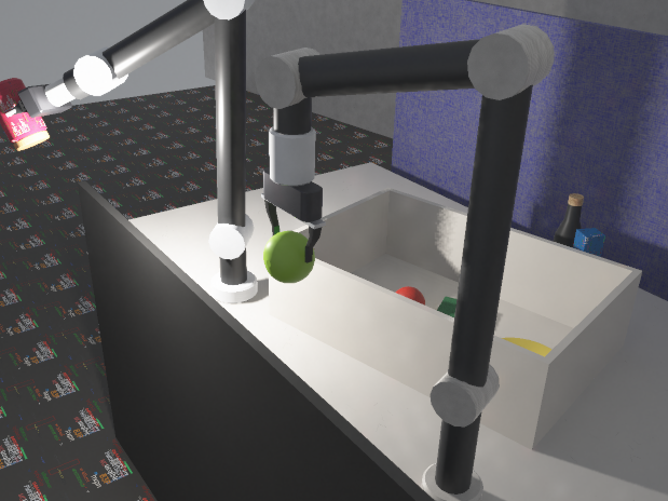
How far off is the jar located at <18, 123> from whoever took this picture, in feet? Reply in plain English.
From where the picture was taken, the jar located at <18, 123> is about 4.6 feet away.
How far off is the surface at <378, 348> from whoever took this picture, in feet? Reply in plain English.
From where the picture was taken, the surface at <378, 348> is about 4.3 feet away.
How far off is the surface at <428, 184> from whoever took this picture, in feet? Reply in plain English.
From where the picture was taken, the surface at <428, 184> is about 7.5 feet away.
